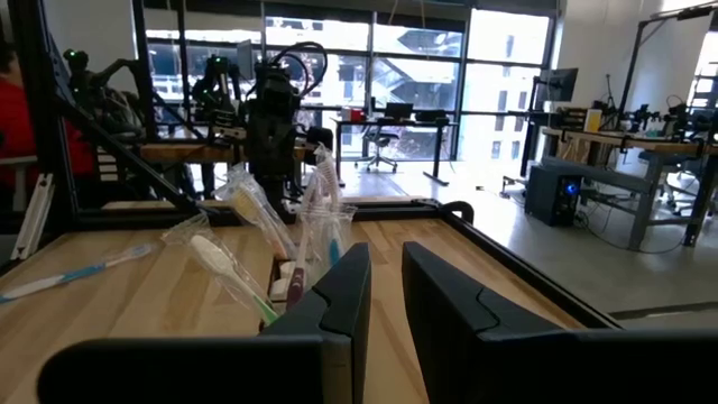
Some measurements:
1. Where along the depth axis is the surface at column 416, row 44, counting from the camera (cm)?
Roughly 452.4 centimetres
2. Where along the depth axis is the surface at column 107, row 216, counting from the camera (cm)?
Roughly 68.2 centimetres
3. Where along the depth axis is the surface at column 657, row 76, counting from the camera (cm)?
Roughly 341.1 centimetres
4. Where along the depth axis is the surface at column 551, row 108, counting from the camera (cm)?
Roughly 376.0 centimetres
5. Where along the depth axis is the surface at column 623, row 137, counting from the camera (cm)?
Roughly 271.6 centimetres
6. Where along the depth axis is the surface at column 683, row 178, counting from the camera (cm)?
Roughly 304.0 centimetres
